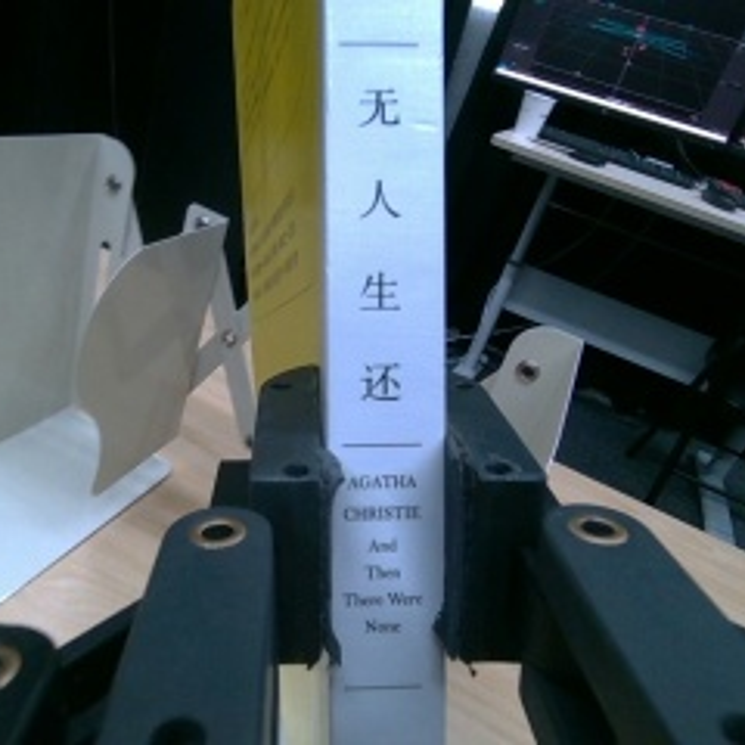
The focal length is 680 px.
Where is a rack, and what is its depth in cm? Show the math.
Pixel: (1, 358)
Endpoints: (18, 136), (71, 549)
Span in pixels = sqrt((71 - 18)**2 + (549 - 136)**2) = 416 px
Physical span ~ 19.8 cm
Depth = focal length * physical span / span in pixels = 680 * 19.8 / 416 = 32.4 cm
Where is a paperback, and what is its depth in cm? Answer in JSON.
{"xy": [383, 308], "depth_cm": 8.0}
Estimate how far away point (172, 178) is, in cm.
159.9
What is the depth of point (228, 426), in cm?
45.1
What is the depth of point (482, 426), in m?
0.086
